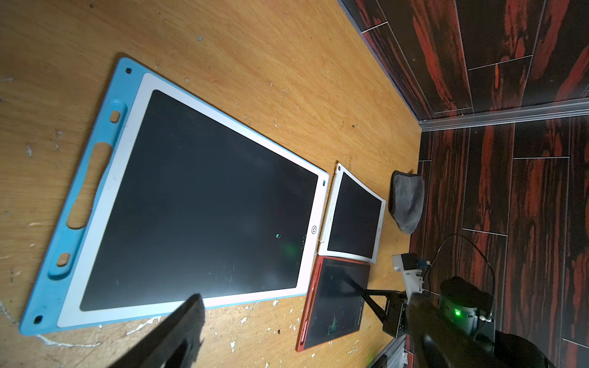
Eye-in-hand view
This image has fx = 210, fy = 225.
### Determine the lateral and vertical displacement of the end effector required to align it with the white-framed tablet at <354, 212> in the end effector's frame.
Move 0.116 metres right and 0.162 metres down.

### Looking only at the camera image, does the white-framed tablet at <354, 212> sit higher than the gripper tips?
Yes.

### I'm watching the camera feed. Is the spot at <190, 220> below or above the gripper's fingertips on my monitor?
In the camera image, the spot at <190, 220> is above the gripper's fingertips.

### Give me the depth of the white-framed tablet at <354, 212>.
It's roughly 0.447 metres from the lens.

